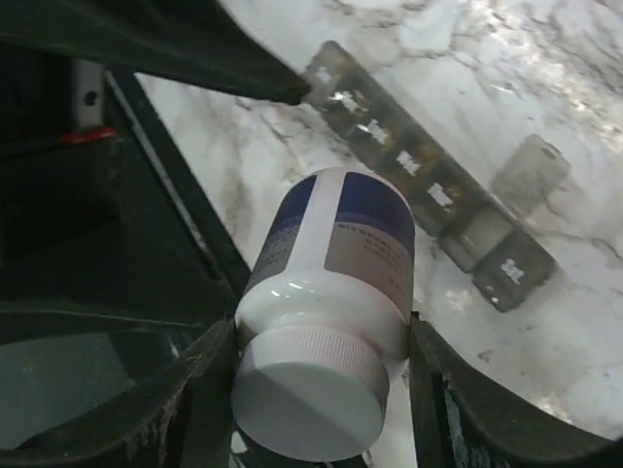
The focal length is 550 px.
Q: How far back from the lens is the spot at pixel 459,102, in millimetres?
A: I'd say 324 mm.
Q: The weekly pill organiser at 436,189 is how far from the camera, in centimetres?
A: Its depth is about 30.5 cm.
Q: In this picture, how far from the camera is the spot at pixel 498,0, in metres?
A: Its depth is about 0.314 m.
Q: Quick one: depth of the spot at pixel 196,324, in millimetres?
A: 197 mm, roughly.
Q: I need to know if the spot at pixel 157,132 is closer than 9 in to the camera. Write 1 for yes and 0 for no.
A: 0
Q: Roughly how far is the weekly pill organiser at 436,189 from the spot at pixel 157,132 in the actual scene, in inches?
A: approx 10.4 in
